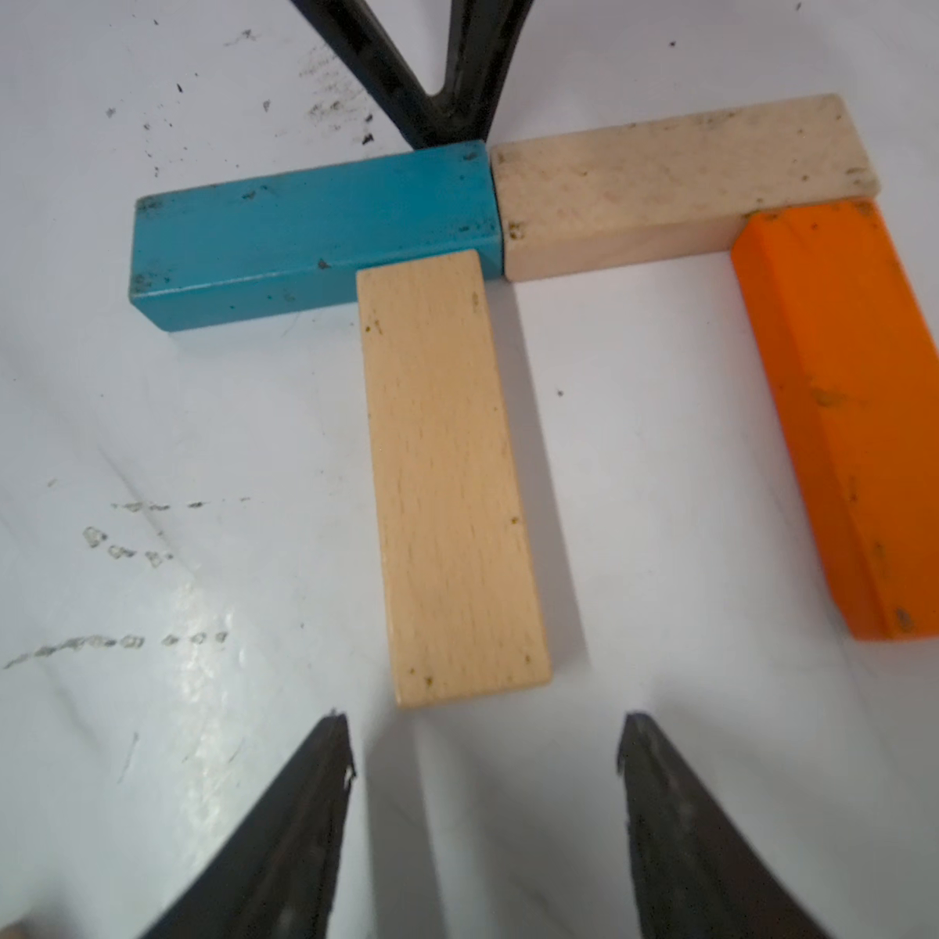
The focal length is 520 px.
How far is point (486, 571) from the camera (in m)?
0.100
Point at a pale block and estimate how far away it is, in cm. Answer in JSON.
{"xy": [451, 480], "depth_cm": 10.5}
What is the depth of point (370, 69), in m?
0.105
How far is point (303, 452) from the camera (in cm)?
12.3
